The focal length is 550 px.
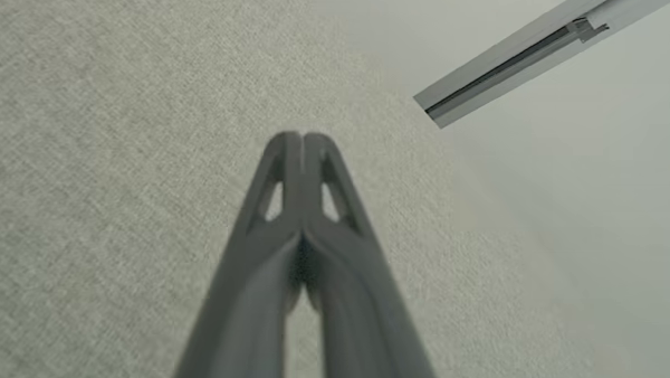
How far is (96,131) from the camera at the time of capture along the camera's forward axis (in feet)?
0.600

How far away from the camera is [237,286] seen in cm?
7.2

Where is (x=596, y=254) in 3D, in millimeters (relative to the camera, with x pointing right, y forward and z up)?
(406, 883, -100)

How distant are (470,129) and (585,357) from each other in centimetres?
42.0

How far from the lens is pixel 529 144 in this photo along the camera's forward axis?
31.10 inches

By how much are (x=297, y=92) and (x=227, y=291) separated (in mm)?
229

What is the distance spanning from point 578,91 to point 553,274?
354 millimetres

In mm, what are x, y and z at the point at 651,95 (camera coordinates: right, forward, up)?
(413, 714, 121)

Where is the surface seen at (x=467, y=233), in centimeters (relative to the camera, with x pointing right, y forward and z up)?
(8.7, 37.2, -2.8)

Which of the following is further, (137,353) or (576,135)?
(576,135)

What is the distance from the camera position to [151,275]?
0.580 feet

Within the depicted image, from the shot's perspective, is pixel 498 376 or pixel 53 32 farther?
pixel 498 376

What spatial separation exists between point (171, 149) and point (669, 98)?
0.719 metres

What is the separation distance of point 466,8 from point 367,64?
0.352 m

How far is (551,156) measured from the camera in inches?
31.29

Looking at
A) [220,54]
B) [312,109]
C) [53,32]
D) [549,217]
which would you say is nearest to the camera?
[53,32]

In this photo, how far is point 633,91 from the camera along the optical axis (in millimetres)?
715

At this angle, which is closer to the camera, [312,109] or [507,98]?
[312,109]

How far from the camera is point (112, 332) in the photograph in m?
0.161

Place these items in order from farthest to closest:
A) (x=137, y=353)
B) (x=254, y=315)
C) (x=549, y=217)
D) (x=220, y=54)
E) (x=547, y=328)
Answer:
(x=549, y=217)
(x=547, y=328)
(x=220, y=54)
(x=137, y=353)
(x=254, y=315)

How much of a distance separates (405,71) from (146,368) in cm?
63.6

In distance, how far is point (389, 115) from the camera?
0.368 metres

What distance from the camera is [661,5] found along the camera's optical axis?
2.096 ft
